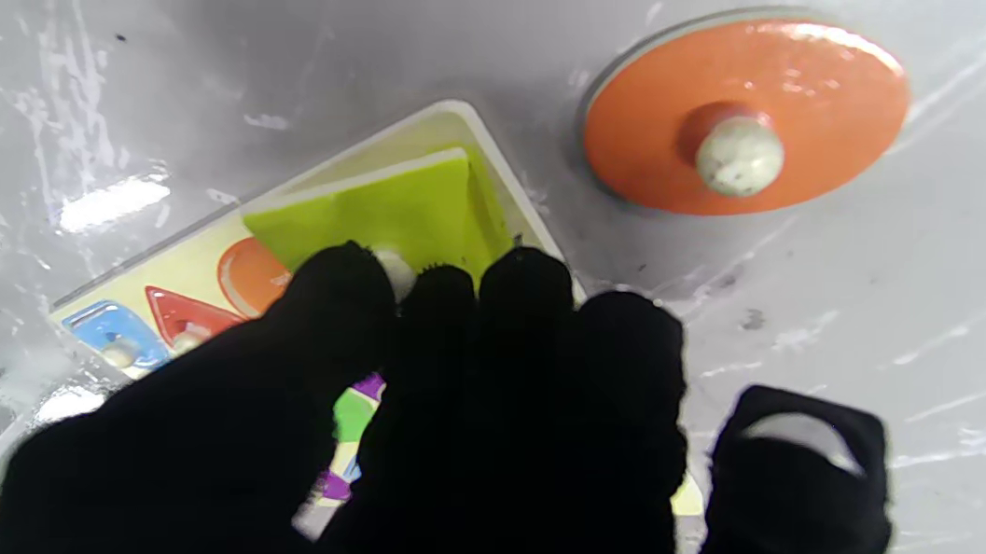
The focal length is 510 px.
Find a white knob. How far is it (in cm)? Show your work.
Pixel: (740, 155)
Opposite edges: (713, 130), (768, 185)
Size in the image = sqrt((768 - 713)^2 + (185 - 130)^2) = 78 px
Actual size ≈ 1.4 cm
Distance = focal length * actual size / size in the image = 510 * 1.4 / 78 = 9.2 cm
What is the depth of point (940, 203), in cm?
9.5
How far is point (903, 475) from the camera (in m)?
0.154
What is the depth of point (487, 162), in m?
0.112
